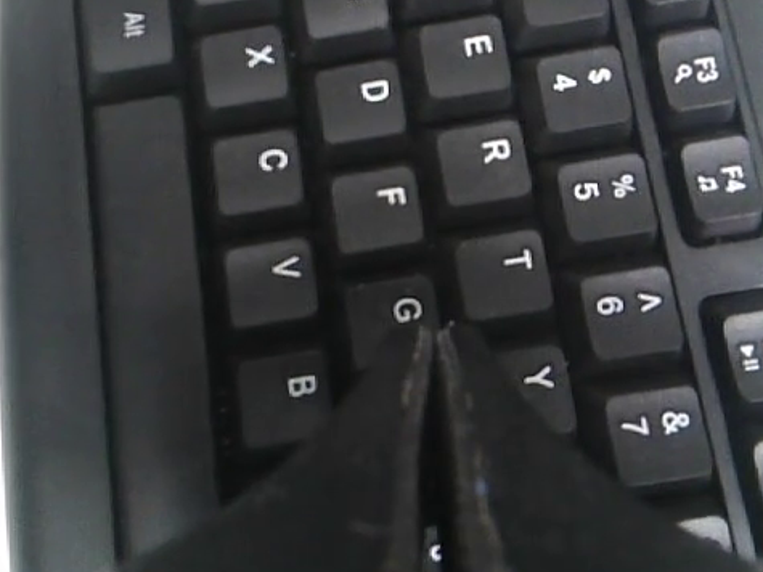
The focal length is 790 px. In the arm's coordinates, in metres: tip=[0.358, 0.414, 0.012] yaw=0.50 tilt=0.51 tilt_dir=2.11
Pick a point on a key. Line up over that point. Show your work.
Key: at (126, 8)
Going straight down, the gripper lands at: (433, 419)
Offset right in the image ≈ -0.055 m
Offset up in the image ≈ 0.070 m
Image right, in the arm's axes = (cos(yaw), sin(yaw)) = (cos(0.50), sin(0.50)) = (0.878, 0.479)
Image up, in the arm's axes = (-sin(yaw), cos(yaw)) = (-0.479, 0.878)
Move = offset right × image right + offset up × image up = -0.055 × (0.878, 0.479) + 0.070 × (-0.479, 0.878) = (-0.082, 0.035) m
Target = tip + move = (0.358, 0.414) + (-0.082, 0.035) = (0.276, 0.449) m
Distance to move = √((-0.082)² + 0.035²) = 0.089 m
Lined up before the move (within 0.02 m)? 0.089 ≥ 0.02, so no
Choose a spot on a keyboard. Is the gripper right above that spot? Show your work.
Keyboard: at (330, 98)
Going straight down, the gripper lands at: (433, 419)
Offset right in the image ≈ -0.018 m
Offset up in the image ≈ 0.053 m
Image right, in the arm's axes = (cos(yaw), sin(yaw)) = (cos(0.50), sin(0.50)) = (0.878, 0.479)
Image up, in the arm's axes = (-sin(yaw), cos(yaw)) = (-0.479, 0.878)
Move = offset right × image right + offset up × image up = -0.018 × (0.878, 0.479) + 0.053 × (-0.479, 0.878) = (-0.041, 0.038) m
Target = tip + move = (0.358, 0.414) + (-0.041, 0.038) = (0.317, 0.452) m
Distance to move = √((-0.041)² + 0.038²) = 0.056 m
Lined up (within 0.02 m)? 0.056 ≥ 0.02, so no
